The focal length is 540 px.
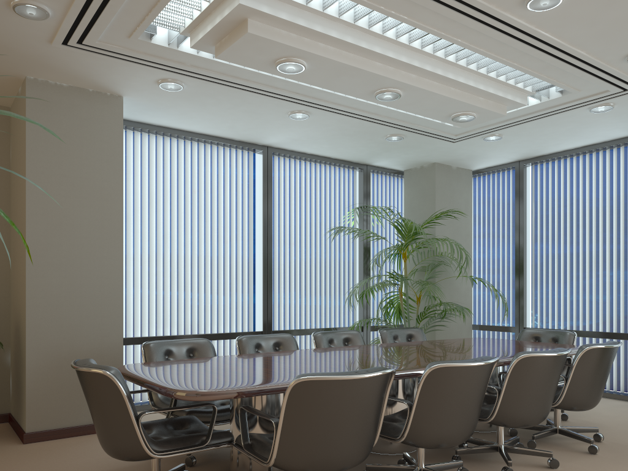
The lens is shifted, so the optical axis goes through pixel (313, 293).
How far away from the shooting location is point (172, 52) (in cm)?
404

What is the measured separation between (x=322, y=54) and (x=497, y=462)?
316cm

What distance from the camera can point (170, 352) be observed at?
14.5ft

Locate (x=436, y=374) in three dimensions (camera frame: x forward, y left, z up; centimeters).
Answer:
(305, -69, -46)

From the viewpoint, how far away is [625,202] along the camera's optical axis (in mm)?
6383

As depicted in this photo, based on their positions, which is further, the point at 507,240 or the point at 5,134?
the point at 507,240

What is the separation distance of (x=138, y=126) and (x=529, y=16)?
12.8ft

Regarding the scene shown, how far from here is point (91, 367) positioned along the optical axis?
2845mm

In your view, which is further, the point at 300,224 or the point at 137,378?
the point at 300,224

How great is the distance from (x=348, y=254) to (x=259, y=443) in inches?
191

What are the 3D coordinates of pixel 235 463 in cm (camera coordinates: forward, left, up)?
(358, 52, -113)

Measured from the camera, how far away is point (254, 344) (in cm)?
493

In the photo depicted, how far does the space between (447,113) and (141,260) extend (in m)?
3.46

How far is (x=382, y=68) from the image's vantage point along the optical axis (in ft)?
13.2

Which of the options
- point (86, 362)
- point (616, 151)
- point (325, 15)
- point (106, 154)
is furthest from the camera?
point (616, 151)

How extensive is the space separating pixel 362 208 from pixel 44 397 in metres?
4.66

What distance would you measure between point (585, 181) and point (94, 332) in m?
5.96

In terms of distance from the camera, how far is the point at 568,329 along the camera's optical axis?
6.89 meters

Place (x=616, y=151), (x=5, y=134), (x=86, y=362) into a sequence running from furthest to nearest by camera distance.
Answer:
(x=616, y=151) > (x=5, y=134) > (x=86, y=362)

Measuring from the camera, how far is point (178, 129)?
5934 mm

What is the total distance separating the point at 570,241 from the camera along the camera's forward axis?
22.7 ft

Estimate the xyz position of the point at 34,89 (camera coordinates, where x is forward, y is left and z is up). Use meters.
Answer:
(4.51, 2.33, 1.69)
